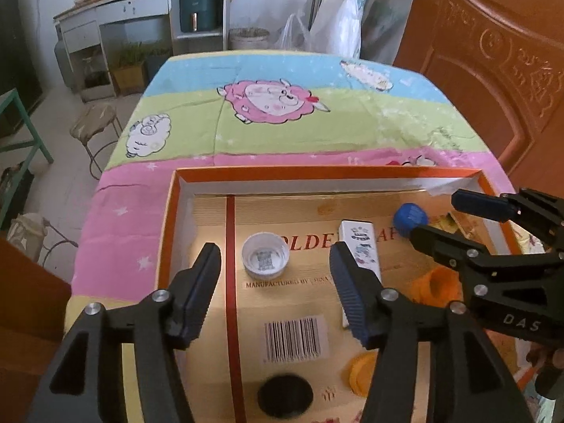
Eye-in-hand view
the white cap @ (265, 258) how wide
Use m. about 0.030 metres
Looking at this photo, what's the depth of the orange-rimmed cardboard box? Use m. about 0.176 metres
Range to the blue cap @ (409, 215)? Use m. about 0.173 metres
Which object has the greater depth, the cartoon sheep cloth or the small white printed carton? the cartoon sheep cloth
